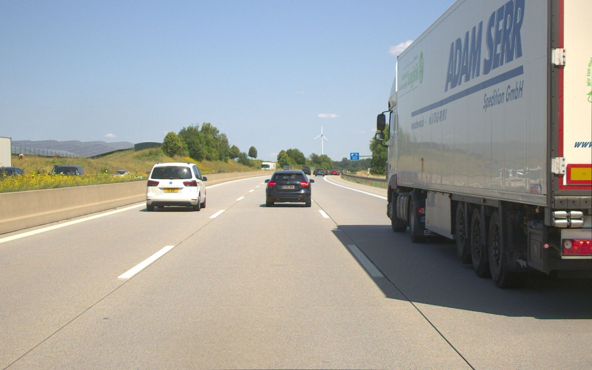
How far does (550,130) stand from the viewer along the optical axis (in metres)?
10.5

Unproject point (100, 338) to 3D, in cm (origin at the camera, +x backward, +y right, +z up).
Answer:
(-942, -173, -139)

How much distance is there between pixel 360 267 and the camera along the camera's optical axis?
52.5 ft

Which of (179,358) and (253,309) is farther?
(253,309)

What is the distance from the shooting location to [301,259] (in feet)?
57.4

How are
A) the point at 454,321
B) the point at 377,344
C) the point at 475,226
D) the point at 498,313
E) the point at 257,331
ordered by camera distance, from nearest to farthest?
1. the point at 377,344
2. the point at 257,331
3. the point at 454,321
4. the point at 498,313
5. the point at 475,226

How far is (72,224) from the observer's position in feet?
90.0

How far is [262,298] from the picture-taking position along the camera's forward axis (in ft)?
39.9

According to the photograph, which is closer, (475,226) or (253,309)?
(253,309)

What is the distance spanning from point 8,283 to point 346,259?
5925 mm

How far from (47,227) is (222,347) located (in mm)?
17541

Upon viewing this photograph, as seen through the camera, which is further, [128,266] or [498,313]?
[128,266]

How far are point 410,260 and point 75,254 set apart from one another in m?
5.81

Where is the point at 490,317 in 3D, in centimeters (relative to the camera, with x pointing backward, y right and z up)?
(-1069, 199, -137)

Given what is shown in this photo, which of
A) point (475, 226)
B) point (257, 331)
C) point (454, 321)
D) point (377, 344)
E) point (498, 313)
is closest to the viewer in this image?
point (377, 344)

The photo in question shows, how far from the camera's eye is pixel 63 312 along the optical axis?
1100 cm

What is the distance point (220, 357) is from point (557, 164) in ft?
12.5

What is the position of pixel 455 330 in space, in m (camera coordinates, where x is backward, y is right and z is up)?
(-9.89, 1.51, -1.39)

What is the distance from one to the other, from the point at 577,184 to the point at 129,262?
347 inches

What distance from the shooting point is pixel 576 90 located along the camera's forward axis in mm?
9564

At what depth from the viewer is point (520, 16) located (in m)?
11.9

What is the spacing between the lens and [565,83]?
9975mm

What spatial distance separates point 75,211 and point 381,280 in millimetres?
18406
